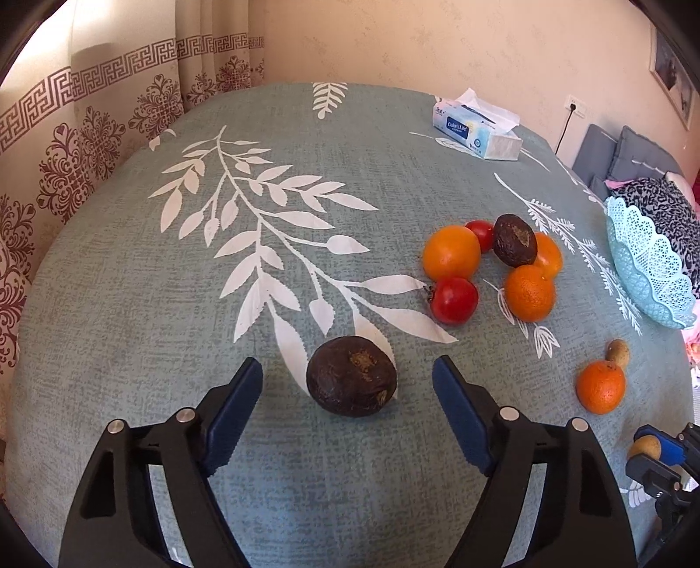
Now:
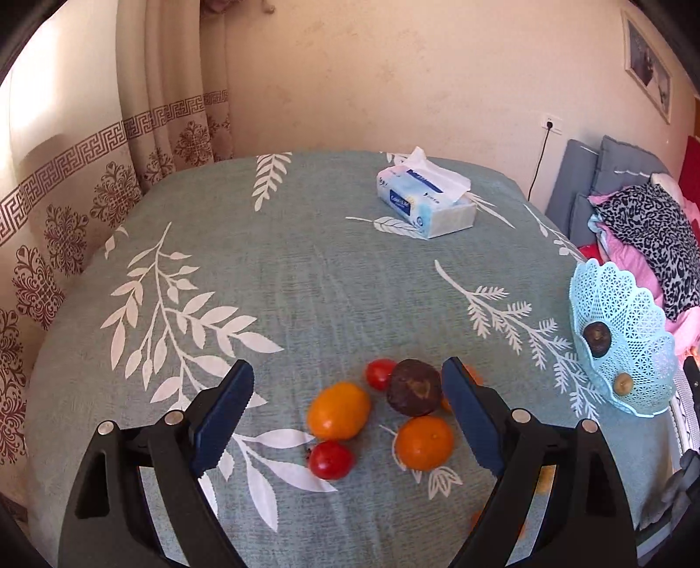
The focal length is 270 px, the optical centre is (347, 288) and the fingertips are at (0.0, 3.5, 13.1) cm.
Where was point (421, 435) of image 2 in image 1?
[531, 278]
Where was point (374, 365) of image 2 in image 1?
[472, 225]
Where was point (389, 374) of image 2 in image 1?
[490, 228]
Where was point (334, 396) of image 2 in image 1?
[450, 235]
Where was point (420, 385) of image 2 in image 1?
[522, 234]
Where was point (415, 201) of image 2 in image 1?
[474, 125]
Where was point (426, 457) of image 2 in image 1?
[538, 301]
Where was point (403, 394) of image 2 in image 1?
[511, 238]
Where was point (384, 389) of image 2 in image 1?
[485, 242]
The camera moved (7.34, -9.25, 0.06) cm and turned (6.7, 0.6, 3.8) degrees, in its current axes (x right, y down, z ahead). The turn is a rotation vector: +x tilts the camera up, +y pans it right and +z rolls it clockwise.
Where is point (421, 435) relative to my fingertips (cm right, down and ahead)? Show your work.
Same point in image 1: (531, 278)
Lens distortion: too large to triangulate
Depth by eye ≈ 14.8 cm
Right of the camera ≈ 4.7 cm
Down from the camera ≈ 9.3 cm
From the fingertips = (right, down, depth) - fingertips = (4.7, 9.3, 14.8) - (0.0, 3.5, 13.1) = (4.7, 5.8, 1.7) cm
Would the fingertips close on that exact spot? no
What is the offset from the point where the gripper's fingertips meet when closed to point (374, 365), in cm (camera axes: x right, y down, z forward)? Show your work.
Same point in image 1: (472, 225)
Lens distortion: too large to triangulate
Depth by eye ≈ 19.5 cm
Right of the camera ≈ 2.1 cm
Down from the camera ≈ 5.8 cm
From the fingertips = (right, down, depth) - fingertips = (2.1, 5.8, 19.5) - (0.0, 3.5, 13.1) = (2.1, 2.3, 6.4) cm
Would the fingertips close on that exact spot? no
